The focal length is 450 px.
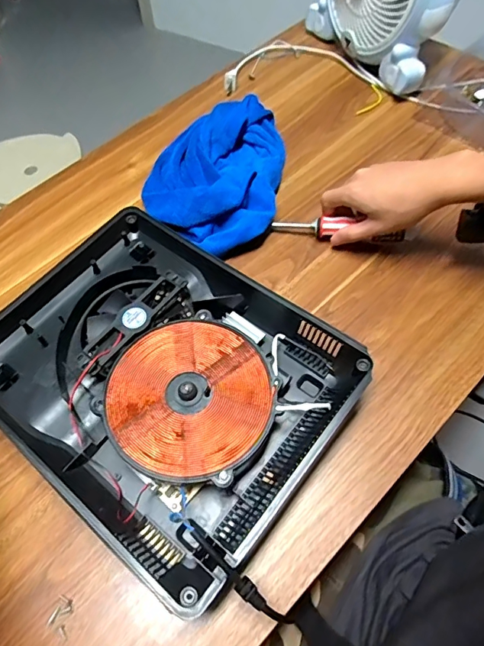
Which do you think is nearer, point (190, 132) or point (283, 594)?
point (283, 594)

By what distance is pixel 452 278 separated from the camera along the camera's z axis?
1.741 ft

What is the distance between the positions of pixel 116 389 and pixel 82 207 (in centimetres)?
32.2

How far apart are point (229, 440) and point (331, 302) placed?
214 millimetres

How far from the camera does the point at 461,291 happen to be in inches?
20.47

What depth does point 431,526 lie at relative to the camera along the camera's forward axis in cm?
50.2

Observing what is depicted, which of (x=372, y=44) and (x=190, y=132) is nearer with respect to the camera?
(x=190, y=132)

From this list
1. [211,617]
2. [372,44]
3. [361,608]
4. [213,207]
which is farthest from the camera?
[372,44]

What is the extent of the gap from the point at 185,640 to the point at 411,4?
79.9 cm

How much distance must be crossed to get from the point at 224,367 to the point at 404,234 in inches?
10.72

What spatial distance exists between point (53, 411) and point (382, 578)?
37.4cm

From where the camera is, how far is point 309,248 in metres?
0.562

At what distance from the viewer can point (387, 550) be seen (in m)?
0.474

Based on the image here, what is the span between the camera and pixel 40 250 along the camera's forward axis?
58.3 cm

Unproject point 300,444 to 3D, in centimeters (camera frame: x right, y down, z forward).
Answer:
(5.5, 11.6, 42.4)

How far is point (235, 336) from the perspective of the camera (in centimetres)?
44.0

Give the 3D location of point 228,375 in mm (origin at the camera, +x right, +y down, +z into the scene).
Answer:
(-13, 49, 419)

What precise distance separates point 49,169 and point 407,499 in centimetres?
108.2

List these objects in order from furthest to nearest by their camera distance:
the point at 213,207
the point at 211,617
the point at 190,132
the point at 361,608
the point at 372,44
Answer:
the point at 372,44 > the point at 190,132 > the point at 213,207 > the point at 361,608 > the point at 211,617

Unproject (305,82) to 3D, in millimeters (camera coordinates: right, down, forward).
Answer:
(102, -387, 744)

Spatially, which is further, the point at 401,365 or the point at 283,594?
the point at 401,365

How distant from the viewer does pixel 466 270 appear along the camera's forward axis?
0.535m

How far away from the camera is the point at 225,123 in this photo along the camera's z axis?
62.5cm
